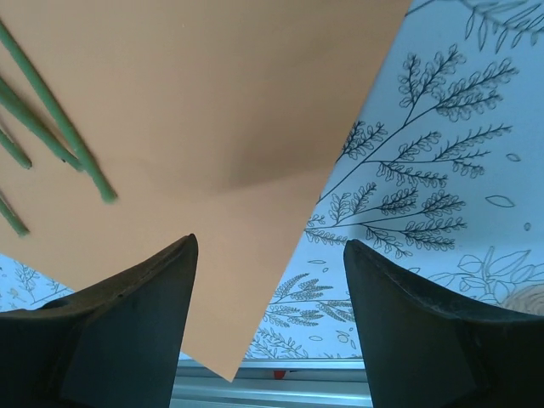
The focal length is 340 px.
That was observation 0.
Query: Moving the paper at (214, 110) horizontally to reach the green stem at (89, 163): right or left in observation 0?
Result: left
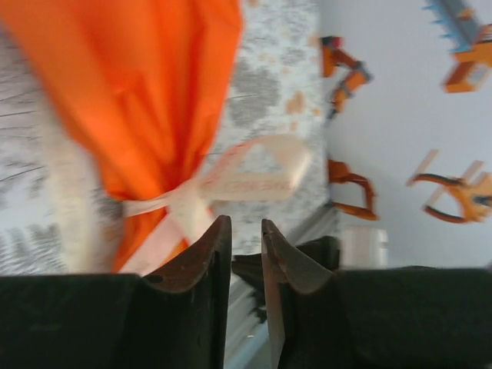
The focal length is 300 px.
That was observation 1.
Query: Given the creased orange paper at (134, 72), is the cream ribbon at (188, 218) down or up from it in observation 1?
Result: down
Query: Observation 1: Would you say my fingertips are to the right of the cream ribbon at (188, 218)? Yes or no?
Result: yes
